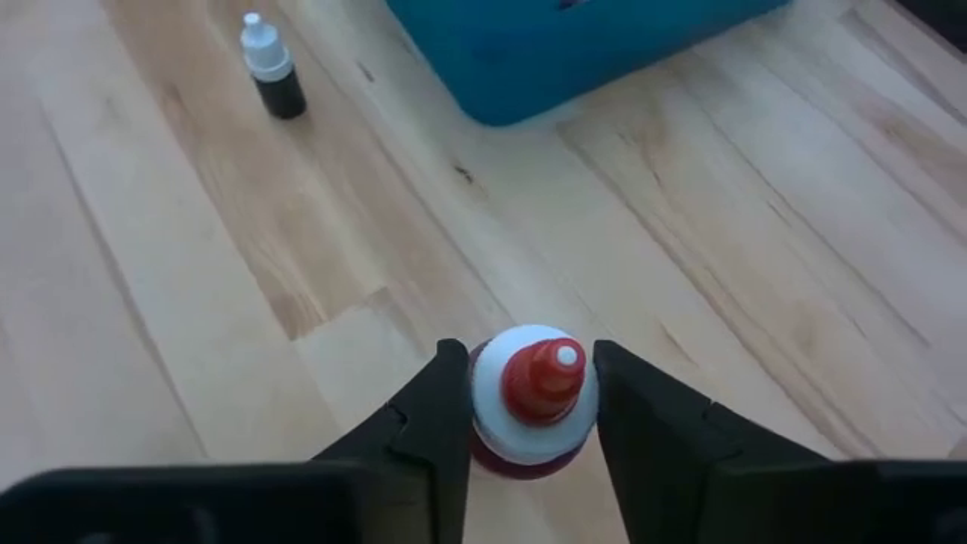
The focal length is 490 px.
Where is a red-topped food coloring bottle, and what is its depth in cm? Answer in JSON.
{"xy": [528, 396], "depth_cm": 8.9}
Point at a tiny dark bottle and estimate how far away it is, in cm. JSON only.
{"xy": [272, 74], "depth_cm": 21.1}
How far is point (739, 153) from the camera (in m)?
0.249
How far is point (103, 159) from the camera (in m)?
0.220
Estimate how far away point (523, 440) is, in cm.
9.5
